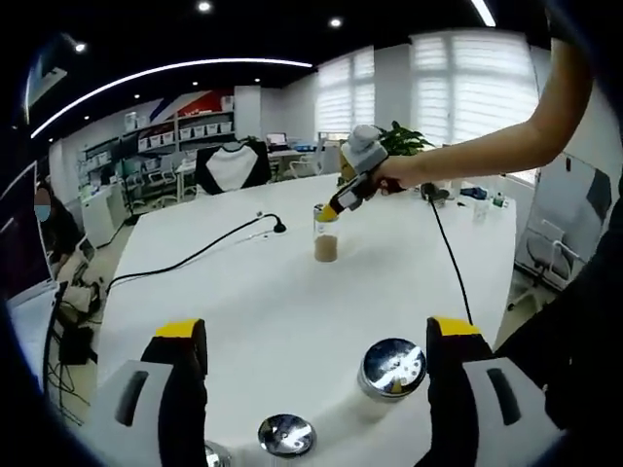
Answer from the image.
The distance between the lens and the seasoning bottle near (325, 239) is 0.446 m.
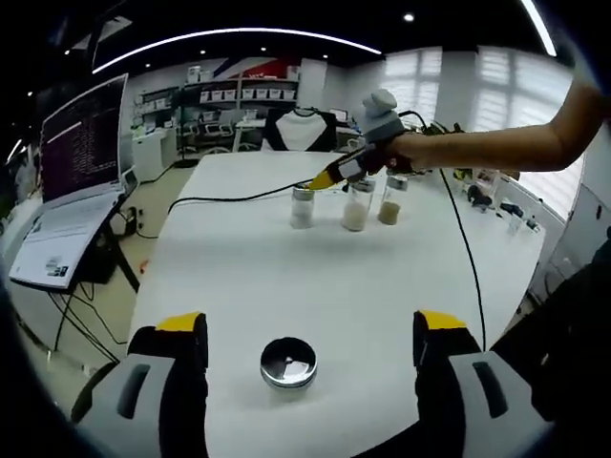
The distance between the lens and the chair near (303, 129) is 1.179 m.
